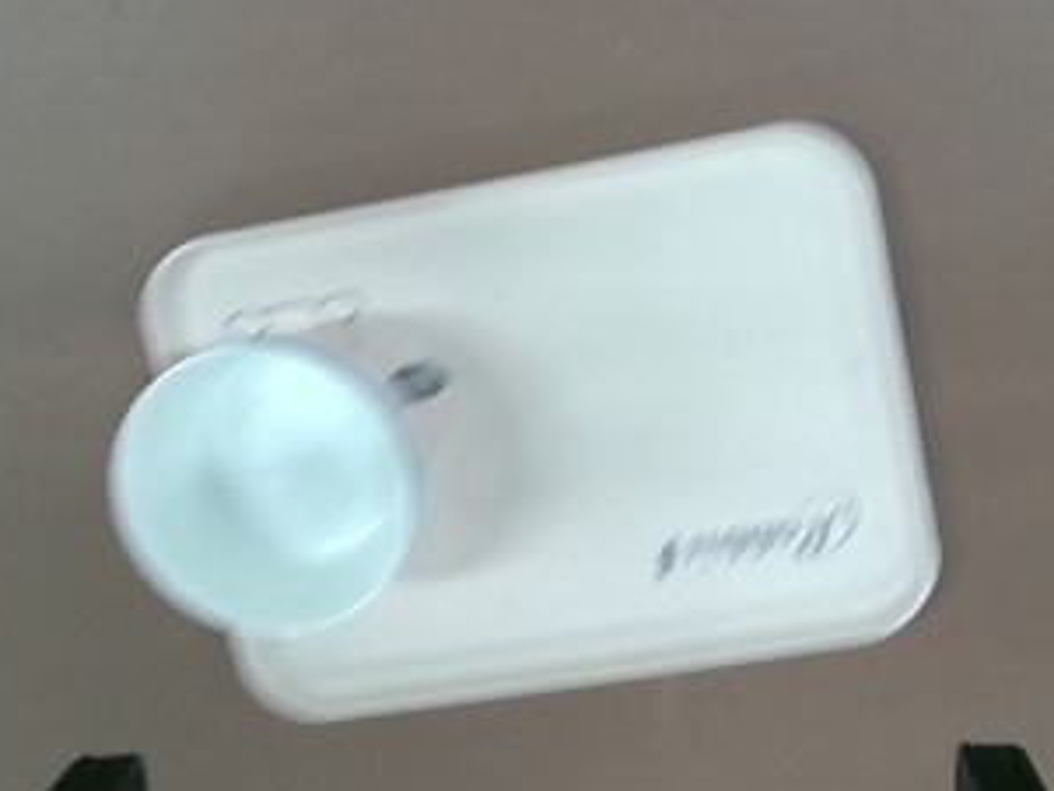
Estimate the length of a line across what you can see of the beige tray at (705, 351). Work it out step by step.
Real size ≈ 22.2 cm
Edge pixels: (494, 184), (588, 683)
Apparent size = √((588 − 494)² + (683 − 184)²) = 508 px
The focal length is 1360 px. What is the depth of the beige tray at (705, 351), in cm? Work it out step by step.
Depth = focal length × real size ÷ apparent size = 1360 × 22.2 ÷ 508 = 59.4 cm
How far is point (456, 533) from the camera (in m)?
0.585
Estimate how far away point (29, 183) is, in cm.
56.9
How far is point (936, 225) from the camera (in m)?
0.541
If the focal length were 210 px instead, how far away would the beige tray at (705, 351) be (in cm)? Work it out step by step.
Depth = focal length × real size ÷ apparent size = 210 × 22.2 ÷ 508 = 9.2 cm
